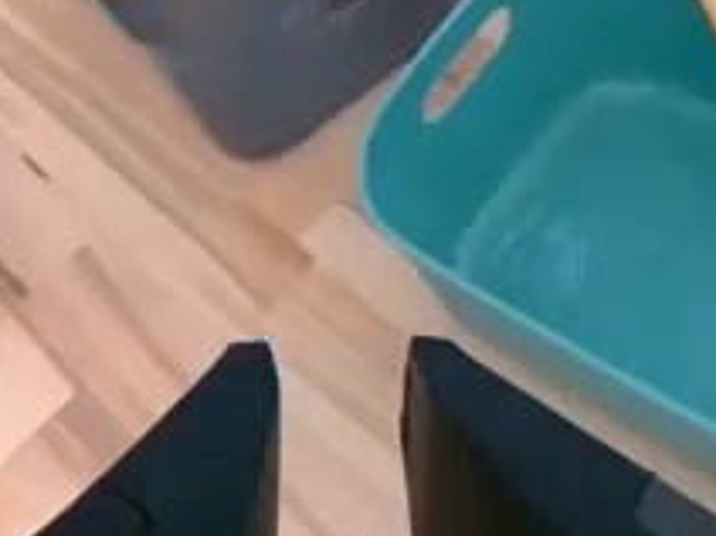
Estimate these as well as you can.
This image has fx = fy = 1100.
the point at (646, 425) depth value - 12.6 inches
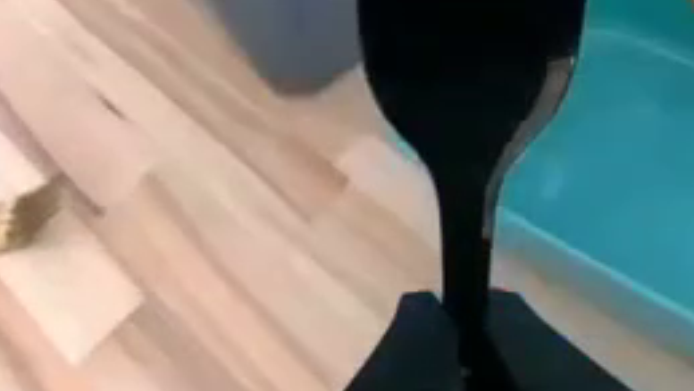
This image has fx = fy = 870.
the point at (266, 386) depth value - 13.4 inches
